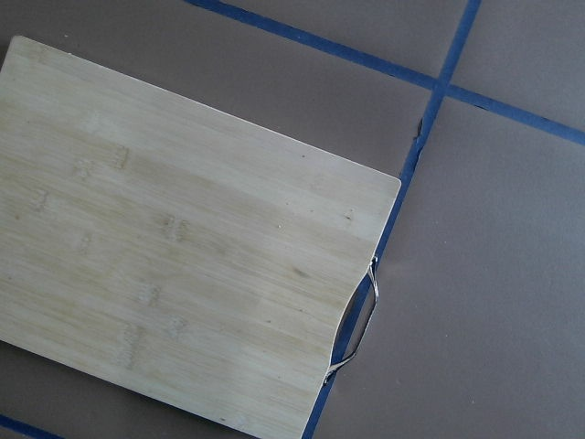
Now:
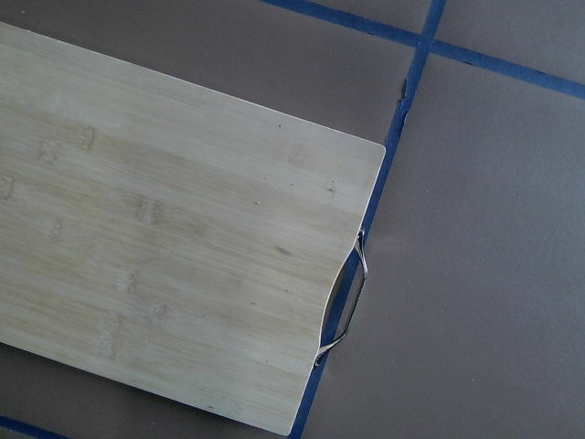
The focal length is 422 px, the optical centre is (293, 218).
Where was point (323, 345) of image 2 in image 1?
[332, 364]
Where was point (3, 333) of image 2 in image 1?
[25, 339]
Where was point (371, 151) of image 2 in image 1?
[387, 184]
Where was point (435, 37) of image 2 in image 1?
[450, 82]
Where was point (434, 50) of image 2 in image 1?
[449, 94]
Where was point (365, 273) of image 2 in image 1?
[376, 297]
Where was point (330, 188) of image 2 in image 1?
[347, 216]
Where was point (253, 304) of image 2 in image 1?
[269, 322]
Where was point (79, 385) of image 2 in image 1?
[96, 393]
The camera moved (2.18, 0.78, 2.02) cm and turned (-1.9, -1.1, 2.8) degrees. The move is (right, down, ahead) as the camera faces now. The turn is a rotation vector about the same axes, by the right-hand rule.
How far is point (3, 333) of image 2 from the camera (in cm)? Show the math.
In image 1: (25, 339)
Lens distortion: small
Without the rotation = (25, 339) rotated by (1.9, 1.1, -2.8) degrees = (44, 335)
Shift in x = 44 - 3 = 41 px
Pixels from centre = 44 - 293 = -249 px
Depth = (focal length * move right - pixels from centre * move ahead) / shift = (422 * 2.18 - (-249) * 2.02) / 41 = (919.96 - (-502.98)) / 41 = 1422.94 / 41 = 34.7 cm
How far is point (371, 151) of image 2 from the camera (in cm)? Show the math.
In image 1: (387, 184)
Lens distortion: small
Without the rotation = (387, 184) rotated by (1.9, 1.1, -2.8) degrees = (394, 165)
Shift in x = 394 - 371 = 23 px
Pixels from centre = 394 - 293 = 101 px
Depth = (focal length * move right - pixels from centre * move ahead) / shift = (422 * 2.18 - 101 * 2.02) / 23 = (919.96 - 204.02) / 23 = 715.94 / 23 = 31.1 cm
